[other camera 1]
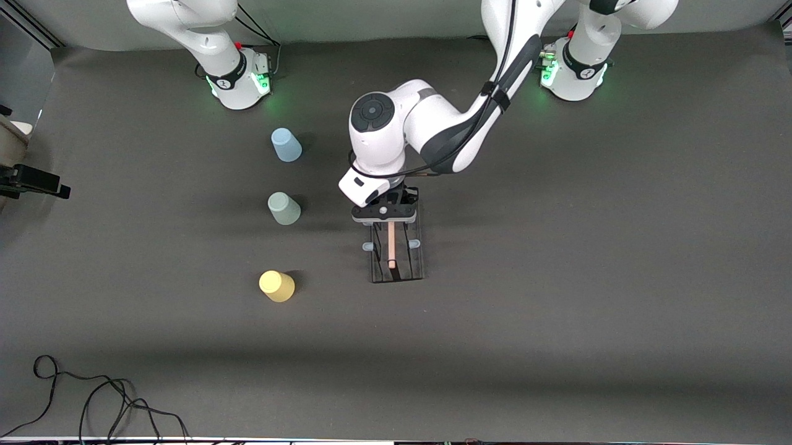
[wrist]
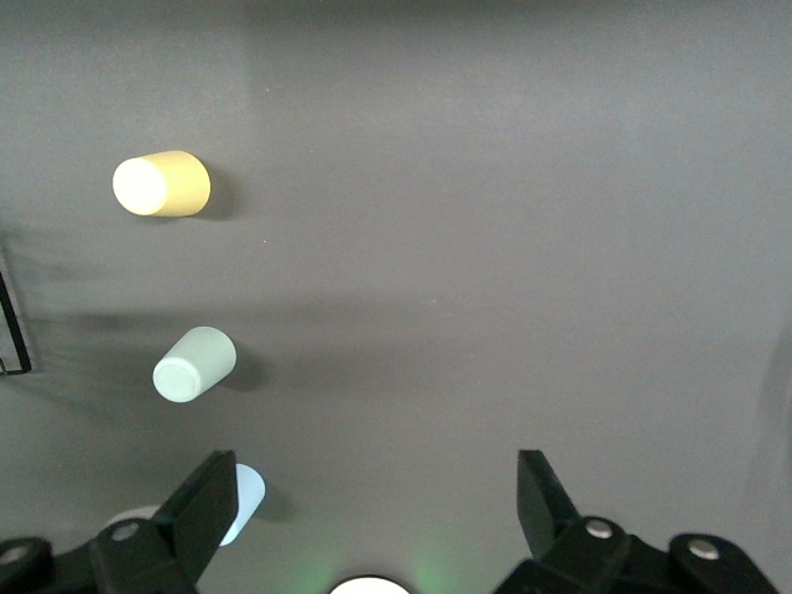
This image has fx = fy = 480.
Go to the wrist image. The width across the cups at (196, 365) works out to 66 millimeters.
